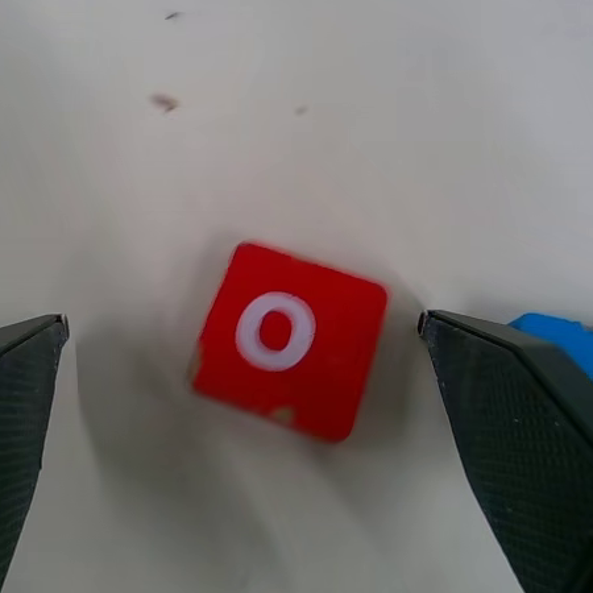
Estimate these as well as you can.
What's the z-distance of the red block from the camera?
[A] 8.6in
[B] 2.5in
[C] 5.7in
[D] 3.8in
[D]
Width across the red block, please.
[A] 2.6in
[B] 1.2in
[B]
